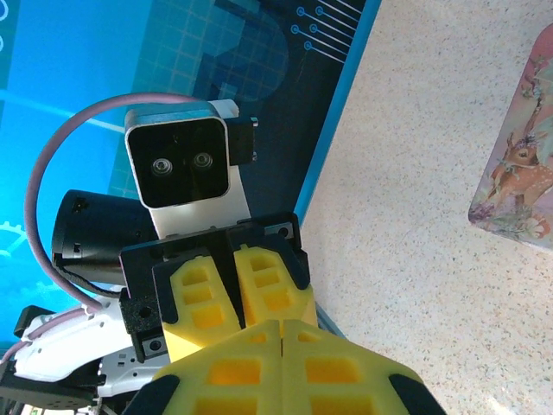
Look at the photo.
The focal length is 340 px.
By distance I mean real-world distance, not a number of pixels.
Operator: Please compute the straight-line distance between point (416,52) and point (101,16). No need to be exact. Don't use digits.
Robot: Fifty-five centimetres
Operator: At what distance from the camera does point (371,283) appear? No need to be exact. Don't use digits.
Robot: Fifty-two centimetres
Operator: is point (435,16) further away than 30 centimetres from cam
Yes or no?
Robot: Yes
Operator: Can you estimate how far point (371,283) is from point (435,16)? No need to be exact. Don't use digits.
Robot: Forty-three centimetres
Operator: Which object, point (508,275) or point (101,16), has more distance to the camera?
Robot: Point (101,16)
